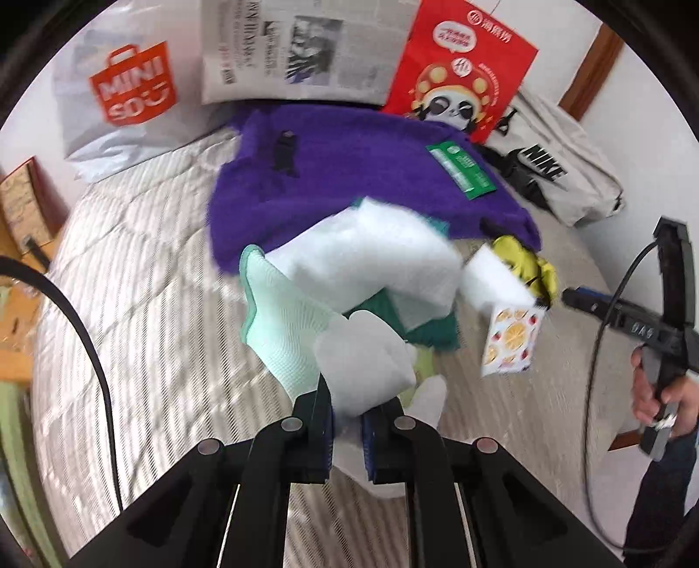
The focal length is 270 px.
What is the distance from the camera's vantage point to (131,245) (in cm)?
18.4

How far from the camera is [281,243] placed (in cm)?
20.1

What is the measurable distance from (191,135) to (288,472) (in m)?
0.366

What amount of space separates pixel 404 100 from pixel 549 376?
1.371 feet

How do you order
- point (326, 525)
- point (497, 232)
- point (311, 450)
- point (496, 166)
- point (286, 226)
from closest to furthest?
point (311, 450), point (326, 525), point (286, 226), point (497, 232), point (496, 166)

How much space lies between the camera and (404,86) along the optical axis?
11.52 inches

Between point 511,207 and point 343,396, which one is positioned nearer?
point 343,396

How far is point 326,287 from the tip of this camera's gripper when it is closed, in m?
0.065

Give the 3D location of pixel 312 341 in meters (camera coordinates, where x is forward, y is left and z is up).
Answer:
(0.117, 0.015, -0.017)

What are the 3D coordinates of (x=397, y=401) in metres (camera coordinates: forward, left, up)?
(0.091, -0.019, -0.035)

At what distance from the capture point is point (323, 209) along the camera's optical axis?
0.198 m

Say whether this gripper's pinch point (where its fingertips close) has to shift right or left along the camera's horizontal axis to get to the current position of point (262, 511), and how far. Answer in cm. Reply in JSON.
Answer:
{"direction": "left", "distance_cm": 1.8}

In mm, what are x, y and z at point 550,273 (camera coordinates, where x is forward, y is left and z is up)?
(259, -253, 37)

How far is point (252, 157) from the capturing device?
7.88 inches

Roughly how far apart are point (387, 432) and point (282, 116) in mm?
352

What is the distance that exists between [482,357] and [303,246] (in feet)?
0.575

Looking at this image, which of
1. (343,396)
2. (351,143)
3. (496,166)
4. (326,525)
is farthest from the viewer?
(496,166)

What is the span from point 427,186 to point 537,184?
10.61 inches

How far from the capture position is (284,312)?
0.391 ft

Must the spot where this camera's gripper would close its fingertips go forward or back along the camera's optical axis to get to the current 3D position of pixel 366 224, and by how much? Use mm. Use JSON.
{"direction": "forward", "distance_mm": 44}

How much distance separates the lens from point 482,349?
0.214 meters

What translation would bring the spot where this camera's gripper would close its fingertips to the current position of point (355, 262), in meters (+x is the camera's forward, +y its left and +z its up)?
(0.045, -0.007, 0.062)

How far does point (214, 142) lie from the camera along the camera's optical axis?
269 mm

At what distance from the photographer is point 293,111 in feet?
0.904

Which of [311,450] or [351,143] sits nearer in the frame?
[311,450]

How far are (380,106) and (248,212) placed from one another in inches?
11.86

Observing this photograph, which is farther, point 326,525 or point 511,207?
point 511,207
